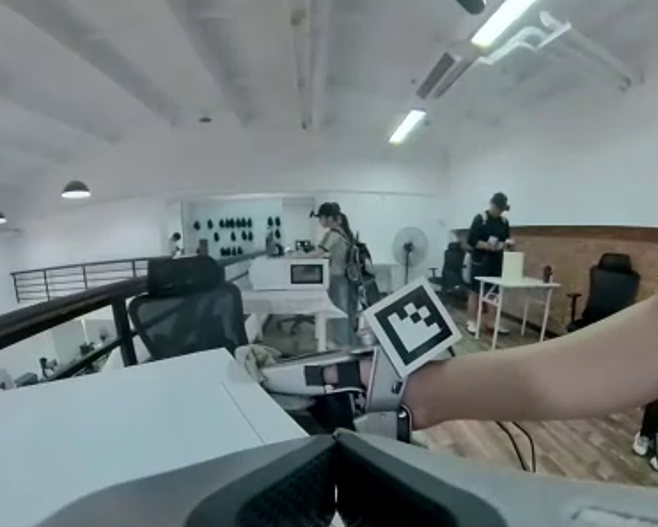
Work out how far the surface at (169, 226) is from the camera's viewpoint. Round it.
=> 199 inches
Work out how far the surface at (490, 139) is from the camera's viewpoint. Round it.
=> 148 inches
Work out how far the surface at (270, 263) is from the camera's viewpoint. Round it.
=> 83 inches
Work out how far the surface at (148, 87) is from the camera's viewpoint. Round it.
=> 133 inches
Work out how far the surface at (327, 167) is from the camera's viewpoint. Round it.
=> 200 inches
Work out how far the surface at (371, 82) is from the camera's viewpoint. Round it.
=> 140 inches
